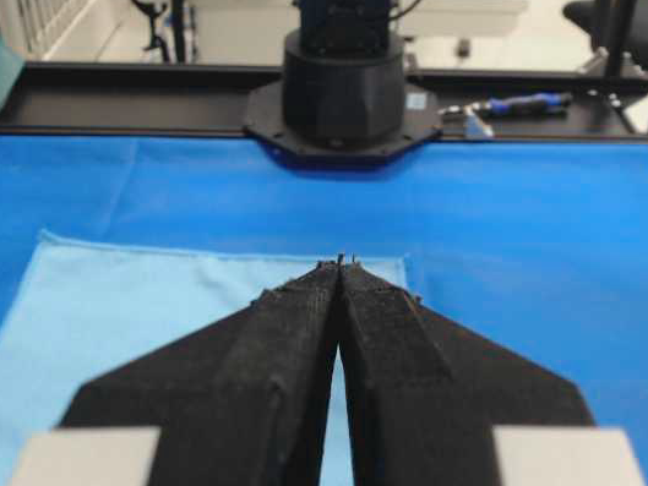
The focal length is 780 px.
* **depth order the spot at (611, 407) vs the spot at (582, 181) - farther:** The spot at (582, 181).
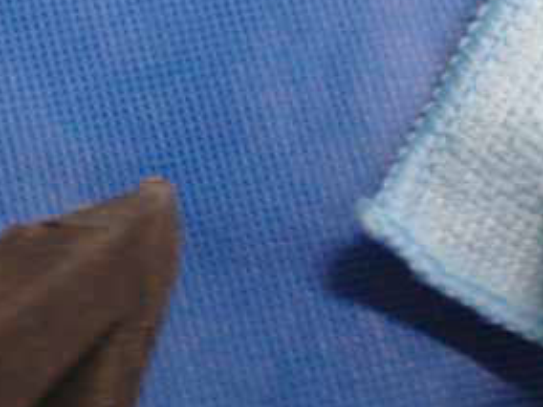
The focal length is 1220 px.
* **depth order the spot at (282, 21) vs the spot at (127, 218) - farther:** The spot at (282, 21).
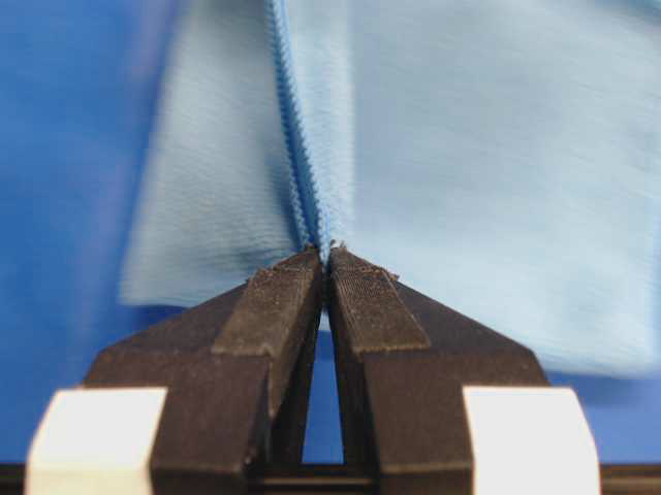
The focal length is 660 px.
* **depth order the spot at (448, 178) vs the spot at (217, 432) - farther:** The spot at (448, 178).
